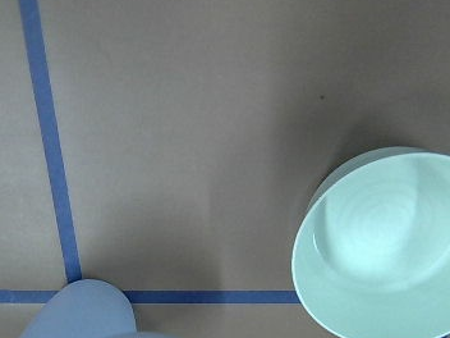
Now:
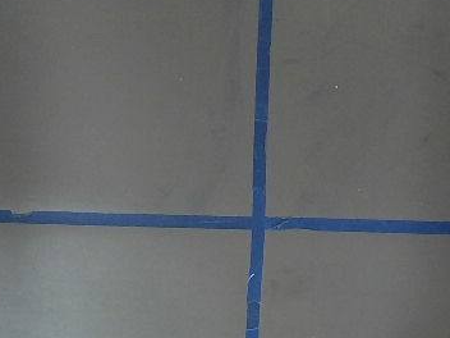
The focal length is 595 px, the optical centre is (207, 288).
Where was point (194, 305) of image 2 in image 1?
[420, 7]
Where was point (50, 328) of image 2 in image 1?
[194, 57]
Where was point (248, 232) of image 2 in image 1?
out of view
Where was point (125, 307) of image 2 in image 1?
[310, 17]
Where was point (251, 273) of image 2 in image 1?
out of view
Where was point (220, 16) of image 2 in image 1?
out of view
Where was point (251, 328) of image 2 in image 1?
out of view
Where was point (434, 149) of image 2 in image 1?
out of view
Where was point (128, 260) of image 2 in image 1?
out of view
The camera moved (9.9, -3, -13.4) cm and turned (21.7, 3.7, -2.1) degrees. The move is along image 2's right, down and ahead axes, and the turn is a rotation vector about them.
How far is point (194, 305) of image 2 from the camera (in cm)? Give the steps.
In image 1: (420, 7)
Lens distortion: small
Corrected for the turn = (420, 7) rotated by (-21.7, -3.7, 2.1) degrees = (365, 260)
Shift in x = 365 − 194 = 171 px
Pixels from centre = 365 − 207 = 158 px
Depth = (focal length × move right − pixels from centre × move ahead) / shift = (595 × 9.9 − 158 × (-13.4)) / 171 = (5890.5 − (-2117.2)) / 171 = 8007.7 / 171 = 46.8 cm
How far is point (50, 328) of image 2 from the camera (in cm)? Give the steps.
In image 1: (194, 57)
Lens distortion: small
Corrected for the turn = (194, 57) rotated by (-21.7, -3.7, 2.1) degrees = (161, 292)
Shift in x = 161 − 50 = 111 px
Pixels from centre = 161 − 207 = -46 px
Depth = (focal length × move right − pixels from centre × move ahead) / shift = (595 × 9.9 − (-46) × (-13.4)) / 111 = (5890.5 − 616.4) / 111 = 5274.1 / 111 = 47.5 cm
